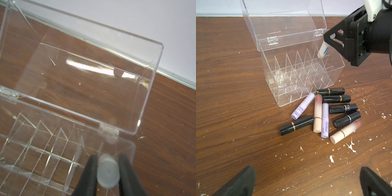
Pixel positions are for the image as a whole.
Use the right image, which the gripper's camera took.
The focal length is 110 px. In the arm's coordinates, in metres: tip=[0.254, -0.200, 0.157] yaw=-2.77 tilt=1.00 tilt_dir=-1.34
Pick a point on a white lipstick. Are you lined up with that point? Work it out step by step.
White lipstick: at (323, 49)
Spot straight below the gripper: (290, 172)
Error right in the picture ~ 0.059 m
Error up in the picture ~ 0.253 m
Picture right, in the arm's axes = (cos(yaw), sin(yaw)) = (cos(-2.77), sin(-2.77)) = (-0.932, -0.363)
Picture up, in the arm's axes = (-sin(yaw), cos(yaw)) = (0.363, -0.932)
Move = error right * picture right + error up * picture up = 0.059 * (-0.932, -0.363) + 0.253 * (0.363, -0.932) = (0.037, -0.257) m
Goal = tip + move = (0.254, -0.200) + (0.037, -0.257) = (0.291, -0.457) m
Length of the move = sqrt(0.037**2 + (-0.257)**2) = 0.260 m
Lined up (within 0.02 m)? 0.260 >= 0.02, so no
